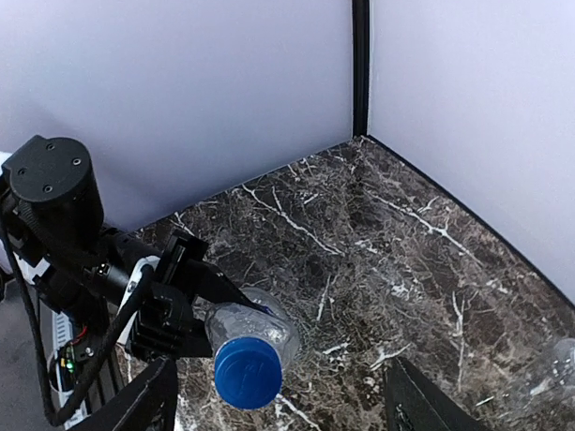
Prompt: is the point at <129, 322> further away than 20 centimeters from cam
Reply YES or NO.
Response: NO

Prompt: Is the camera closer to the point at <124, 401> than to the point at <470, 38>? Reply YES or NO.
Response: YES

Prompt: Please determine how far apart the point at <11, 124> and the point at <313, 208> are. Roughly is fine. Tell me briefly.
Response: Around 61 centimeters, point to point.

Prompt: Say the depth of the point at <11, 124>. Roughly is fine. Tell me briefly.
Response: It's about 41 centimeters away.

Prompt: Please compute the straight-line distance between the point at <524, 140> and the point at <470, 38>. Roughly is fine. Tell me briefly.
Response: That's roughly 20 centimeters.

